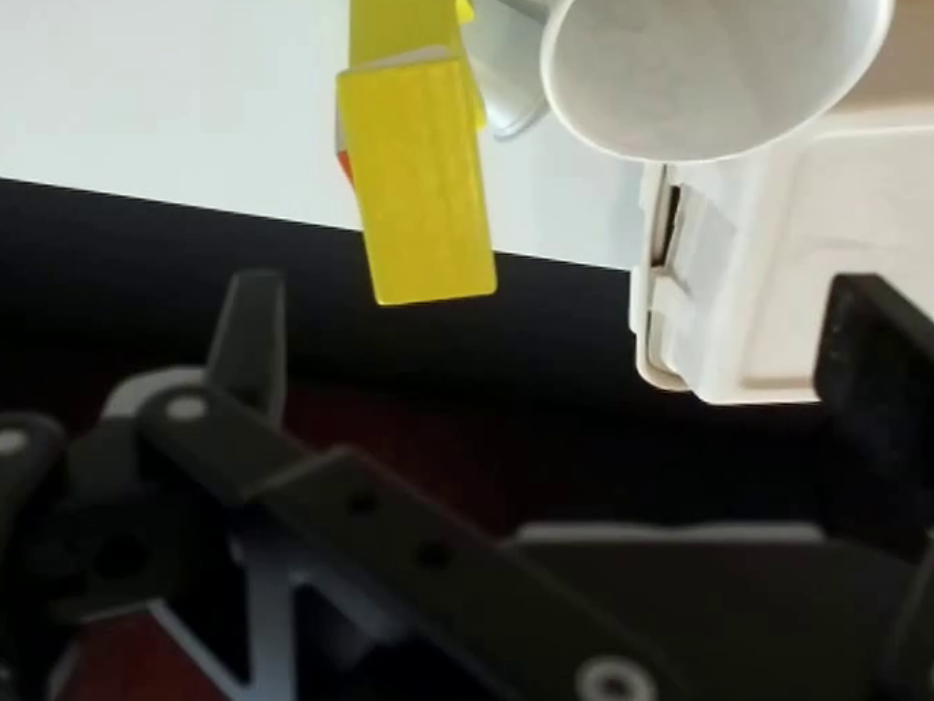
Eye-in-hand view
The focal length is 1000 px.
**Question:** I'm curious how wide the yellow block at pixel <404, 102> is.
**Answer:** 0.029m.

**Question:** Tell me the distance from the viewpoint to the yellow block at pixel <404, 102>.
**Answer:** 0.223m.

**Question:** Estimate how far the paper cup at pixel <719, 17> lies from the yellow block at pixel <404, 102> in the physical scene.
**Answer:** 0.146m.

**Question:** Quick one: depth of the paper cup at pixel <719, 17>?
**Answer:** 0.318m.

